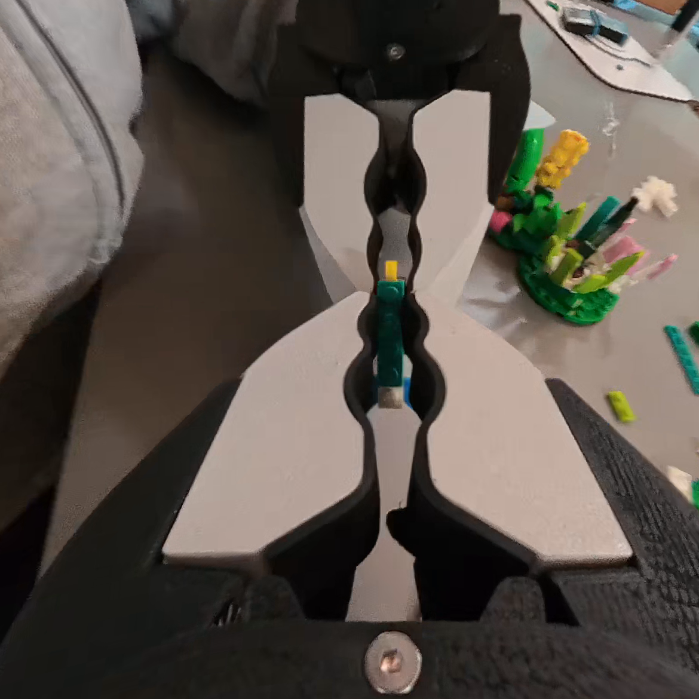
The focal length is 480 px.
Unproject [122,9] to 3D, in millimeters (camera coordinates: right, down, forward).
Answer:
(-86, -132, 189)

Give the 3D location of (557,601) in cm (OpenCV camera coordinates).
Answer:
(2.6, 3.1, 5.9)

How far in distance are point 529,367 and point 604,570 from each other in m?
0.043

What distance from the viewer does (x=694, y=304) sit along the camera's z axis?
1.022 ft

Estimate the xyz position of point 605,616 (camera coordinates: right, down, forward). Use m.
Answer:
(0.031, 0.032, 0.056)

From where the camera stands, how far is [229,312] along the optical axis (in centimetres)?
21.3

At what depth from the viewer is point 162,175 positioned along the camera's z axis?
0.247 metres

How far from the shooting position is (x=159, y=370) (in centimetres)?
19.1

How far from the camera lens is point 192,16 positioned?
268 millimetres

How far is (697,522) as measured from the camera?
0.212ft

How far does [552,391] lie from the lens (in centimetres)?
8.9

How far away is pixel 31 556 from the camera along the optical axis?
0.833ft

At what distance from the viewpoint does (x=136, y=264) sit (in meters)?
0.215
